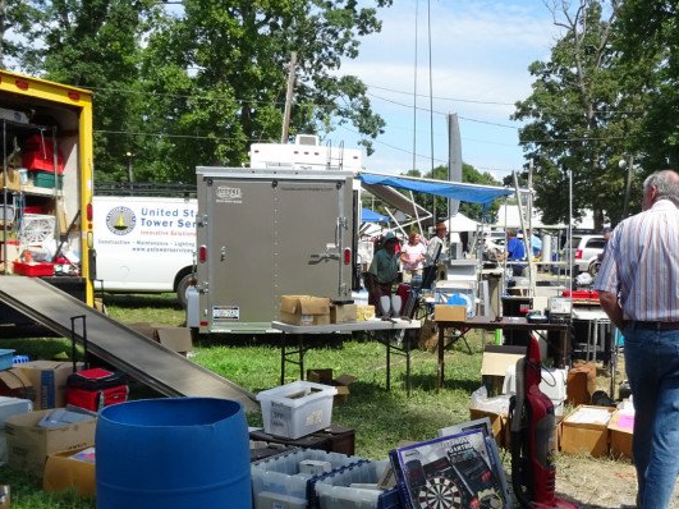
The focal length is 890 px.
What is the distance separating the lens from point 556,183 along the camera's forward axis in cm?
5589

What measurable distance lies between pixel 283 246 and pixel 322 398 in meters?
6.88

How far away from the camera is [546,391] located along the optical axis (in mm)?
7628

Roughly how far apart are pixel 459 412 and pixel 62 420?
3662 mm

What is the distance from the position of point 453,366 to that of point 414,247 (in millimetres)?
10838

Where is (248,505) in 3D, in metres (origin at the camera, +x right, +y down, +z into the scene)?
(-0.40, 1.10, 3.85)

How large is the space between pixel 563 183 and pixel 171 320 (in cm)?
4315

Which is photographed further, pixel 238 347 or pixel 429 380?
pixel 238 347

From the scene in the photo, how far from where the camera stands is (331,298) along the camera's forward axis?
43.4ft

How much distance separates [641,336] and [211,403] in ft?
7.57

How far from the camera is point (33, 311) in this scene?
8904 mm

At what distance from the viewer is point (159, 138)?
123ft

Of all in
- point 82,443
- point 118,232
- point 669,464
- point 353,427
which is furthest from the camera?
point 118,232

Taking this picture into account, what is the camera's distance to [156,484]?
3.57 m

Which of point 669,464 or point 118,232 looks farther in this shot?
point 118,232

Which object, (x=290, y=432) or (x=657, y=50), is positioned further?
(x=657, y=50)

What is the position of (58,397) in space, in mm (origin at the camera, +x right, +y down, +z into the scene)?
(-2471, 1273, 8046)

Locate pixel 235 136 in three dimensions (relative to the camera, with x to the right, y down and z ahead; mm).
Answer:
(-3608, -4119, 32727)

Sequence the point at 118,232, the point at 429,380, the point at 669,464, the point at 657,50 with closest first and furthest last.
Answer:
1. the point at 669,464
2. the point at 429,380
3. the point at 118,232
4. the point at 657,50

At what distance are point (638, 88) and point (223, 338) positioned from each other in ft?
143

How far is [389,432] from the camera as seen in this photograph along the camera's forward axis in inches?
292

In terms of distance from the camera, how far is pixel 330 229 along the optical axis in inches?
522

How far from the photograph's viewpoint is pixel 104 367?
352 inches
